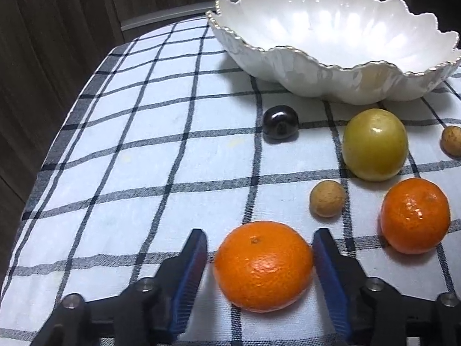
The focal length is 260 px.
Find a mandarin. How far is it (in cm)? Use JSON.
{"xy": [264, 266], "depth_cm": 9.9}
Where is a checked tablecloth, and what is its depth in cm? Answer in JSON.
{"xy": [142, 150], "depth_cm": 20.0}
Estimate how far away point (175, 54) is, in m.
0.313
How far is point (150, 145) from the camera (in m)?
0.204
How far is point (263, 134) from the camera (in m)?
0.207
